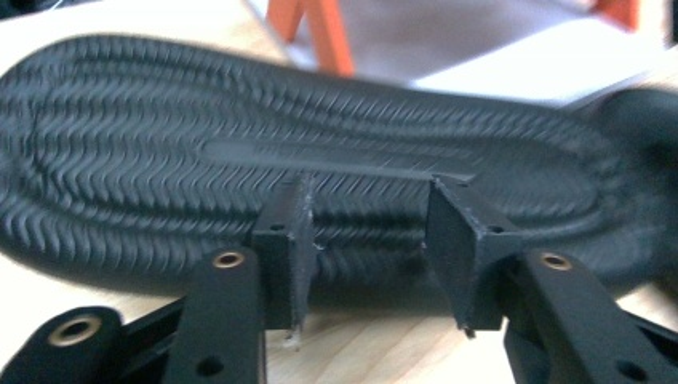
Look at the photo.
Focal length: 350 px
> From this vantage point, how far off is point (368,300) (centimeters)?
11
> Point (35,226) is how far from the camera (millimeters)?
107
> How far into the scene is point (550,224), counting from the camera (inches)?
5
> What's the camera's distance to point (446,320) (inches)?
6
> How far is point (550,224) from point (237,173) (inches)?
5
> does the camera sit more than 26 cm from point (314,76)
No
